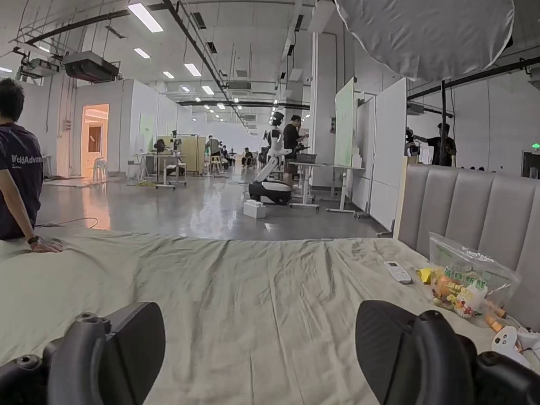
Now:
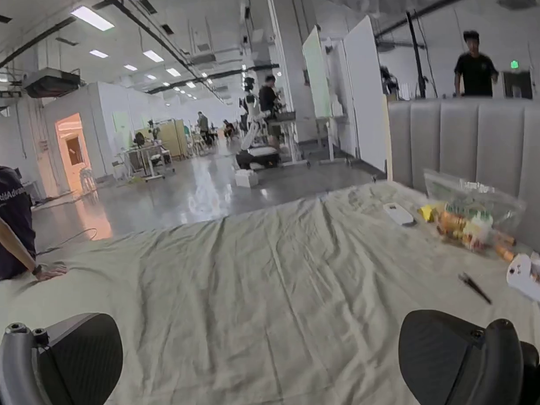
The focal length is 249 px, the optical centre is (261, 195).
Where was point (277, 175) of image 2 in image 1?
[284, 213]
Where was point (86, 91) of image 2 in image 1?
[120, 85]
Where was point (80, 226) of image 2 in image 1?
[81, 212]
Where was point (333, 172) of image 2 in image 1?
[340, 222]
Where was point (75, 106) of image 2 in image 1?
[107, 97]
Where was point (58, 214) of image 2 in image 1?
[62, 195]
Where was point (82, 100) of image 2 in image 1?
[115, 93]
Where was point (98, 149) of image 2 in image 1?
[118, 144]
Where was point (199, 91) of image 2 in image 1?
[227, 115]
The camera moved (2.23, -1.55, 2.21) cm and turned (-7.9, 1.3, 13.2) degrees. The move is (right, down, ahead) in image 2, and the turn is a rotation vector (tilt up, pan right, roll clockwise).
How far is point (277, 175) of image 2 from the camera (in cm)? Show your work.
Match in image 1: (284, 213)
Lens distortion: small
With the camera's turn undone = (284, 213) rotated by (7.9, -1.3, -13.2) degrees = (278, 174)
Parallax in x = 278 − 277 = 1 px, too small to triangulate
Depth ≈ 365.1 cm
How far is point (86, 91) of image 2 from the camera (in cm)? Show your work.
Match in image 1: (120, 85)
Lens distortion: too large to triangulate
Depth ≈ 554.9 cm
